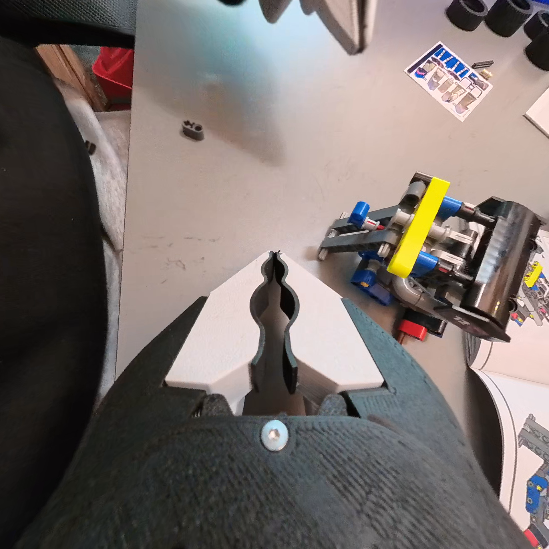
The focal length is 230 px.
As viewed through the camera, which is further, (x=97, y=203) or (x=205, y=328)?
(x=97, y=203)

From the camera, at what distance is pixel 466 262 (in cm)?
11.0

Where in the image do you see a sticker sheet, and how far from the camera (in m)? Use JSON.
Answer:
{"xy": [448, 80], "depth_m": 0.244}

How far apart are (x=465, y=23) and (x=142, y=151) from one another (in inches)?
15.56

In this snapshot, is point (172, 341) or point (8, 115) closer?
point (172, 341)

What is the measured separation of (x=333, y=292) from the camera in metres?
0.10

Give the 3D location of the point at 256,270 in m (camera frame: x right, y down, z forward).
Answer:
(-0.009, -0.002, 0.111)

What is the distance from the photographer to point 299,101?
0.647ft

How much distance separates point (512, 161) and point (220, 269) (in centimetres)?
30.3

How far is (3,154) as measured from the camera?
12.8 centimetres

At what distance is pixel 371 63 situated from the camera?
228 mm

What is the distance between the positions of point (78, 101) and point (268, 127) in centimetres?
18.5

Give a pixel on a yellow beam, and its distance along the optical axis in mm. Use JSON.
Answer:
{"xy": [416, 228], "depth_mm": 106}

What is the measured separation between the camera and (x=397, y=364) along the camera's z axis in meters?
0.07

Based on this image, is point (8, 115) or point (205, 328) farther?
point (8, 115)

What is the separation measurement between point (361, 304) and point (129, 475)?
14.6 cm

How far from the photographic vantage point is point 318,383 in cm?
6.7

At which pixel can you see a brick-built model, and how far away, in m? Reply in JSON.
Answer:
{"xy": [431, 252], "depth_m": 0.113}

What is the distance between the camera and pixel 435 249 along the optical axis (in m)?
0.11

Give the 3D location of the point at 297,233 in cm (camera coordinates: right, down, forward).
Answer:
(1.6, -2.9, 16.4)
